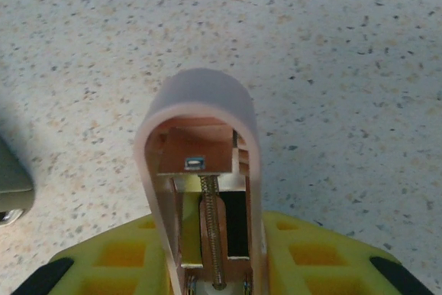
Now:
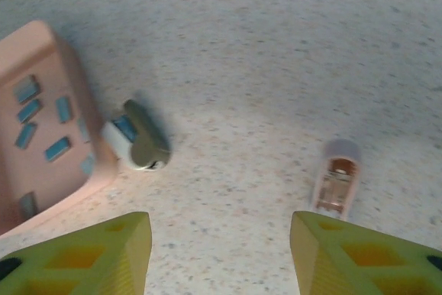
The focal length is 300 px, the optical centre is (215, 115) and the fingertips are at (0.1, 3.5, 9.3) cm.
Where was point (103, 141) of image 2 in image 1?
out of view
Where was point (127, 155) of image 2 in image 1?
out of view
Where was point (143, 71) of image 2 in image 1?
out of view
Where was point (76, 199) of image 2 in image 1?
out of view
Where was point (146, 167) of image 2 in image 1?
out of view
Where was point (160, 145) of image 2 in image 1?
[0, 184]
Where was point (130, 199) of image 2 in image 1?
out of view
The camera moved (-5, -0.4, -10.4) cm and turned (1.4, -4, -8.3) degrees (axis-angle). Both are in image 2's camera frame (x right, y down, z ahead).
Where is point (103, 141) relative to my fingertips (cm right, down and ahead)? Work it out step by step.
Same point in image 1: out of view, so can't triangulate
Depth by eye ≈ 26.7 cm
Right of the camera = (x - centre x) · depth / focal length = (103 - 215) · 26.7 / 300 = -10.0 cm
Down from the camera = (y - centre y) · depth / focal length = (141 - 115) · 26.7 / 300 = 2.3 cm
From the fingertips = (right, down, depth) - fingertips = (-10.0, 2.3, 26.7) - (0.1, 3.5, 9.3) = (-10.1, -1.2, 17.4) cm
If I closed now, would that point be between the fingertips? no
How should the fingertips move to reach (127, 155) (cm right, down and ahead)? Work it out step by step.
Same point in image 1: out of view, so can't triangulate
Depth by eye ≈ 25.1 cm
Right of the camera = (x - centre x) · depth / focal length = (127 - 215) · 25.1 / 300 = -7.4 cm
Down from the camera = (y - centre y) · depth / focal length = (155 - 115) · 25.1 / 300 = 3.3 cm
From the fingertips = (right, down, depth) - fingertips = (-7.4, 3.3, 25.1) - (0.1, 3.5, 9.3) = (-7.5, -0.2, 15.8) cm
If I closed now, would that point be between the fingertips? no
